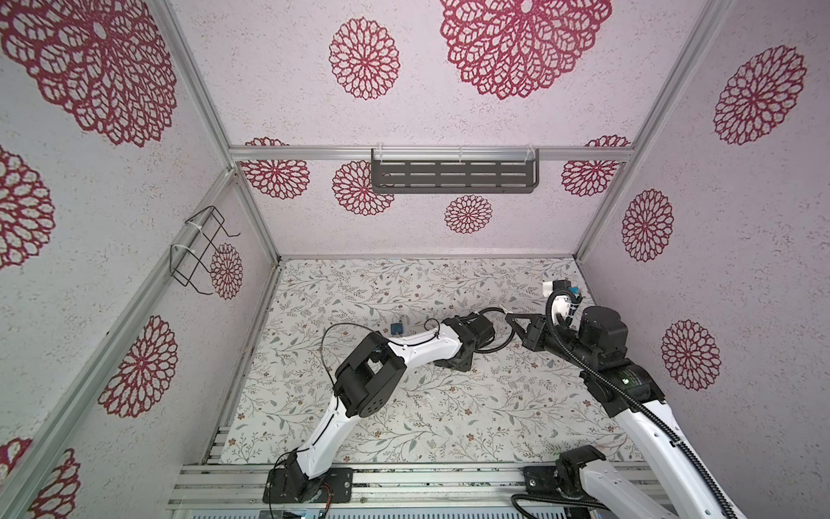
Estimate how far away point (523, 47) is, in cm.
76.7
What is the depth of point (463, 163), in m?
0.95
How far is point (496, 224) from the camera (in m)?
1.18
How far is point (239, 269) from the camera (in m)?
1.04
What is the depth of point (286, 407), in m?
0.87
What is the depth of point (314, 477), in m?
0.64
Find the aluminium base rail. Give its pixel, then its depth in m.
(400, 487), 0.766 m
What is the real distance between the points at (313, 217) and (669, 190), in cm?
107.2
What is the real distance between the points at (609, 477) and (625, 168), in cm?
85.3
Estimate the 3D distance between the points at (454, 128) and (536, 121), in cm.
22.9
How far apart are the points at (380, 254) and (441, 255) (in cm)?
24.0
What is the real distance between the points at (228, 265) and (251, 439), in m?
0.51
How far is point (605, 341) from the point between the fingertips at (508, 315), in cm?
21.9
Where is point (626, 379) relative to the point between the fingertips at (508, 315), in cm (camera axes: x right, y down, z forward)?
12.3, 8.1, -20.7
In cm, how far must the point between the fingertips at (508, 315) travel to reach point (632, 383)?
26.3
